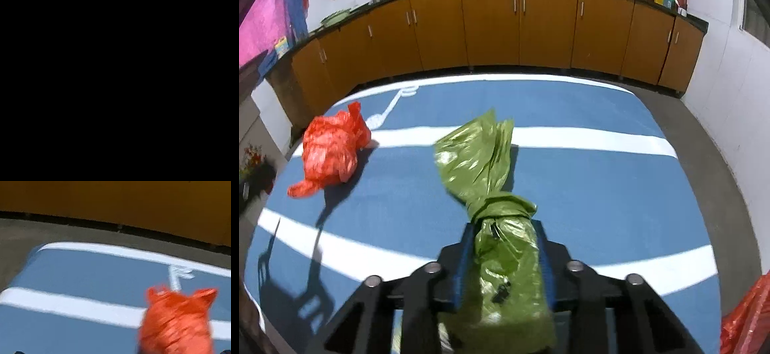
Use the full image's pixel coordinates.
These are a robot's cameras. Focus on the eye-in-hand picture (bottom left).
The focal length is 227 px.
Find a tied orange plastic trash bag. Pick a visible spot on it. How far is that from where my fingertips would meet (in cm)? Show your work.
Where the fingertips would meet: pixel (124, 351), depth: about 13.1 cm
Tied orange plastic trash bag: pixel (177, 339), depth: about 15.7 cm
Forward = object depth - fingertip depth = 15.7 - 13.1 = 2.6 cm
Right of the fingertips: about 3.8 cm
Down from the fingertips: about -0.1 cm
Straight-line distance = sqrt(forward^2 + right^2 + down^2) = sqrt(2.6^2 + 3.8^2 + (-0.1)^2) = 4.6 cm
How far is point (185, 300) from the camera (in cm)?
18.3
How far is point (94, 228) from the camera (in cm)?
158.4
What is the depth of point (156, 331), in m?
0.166
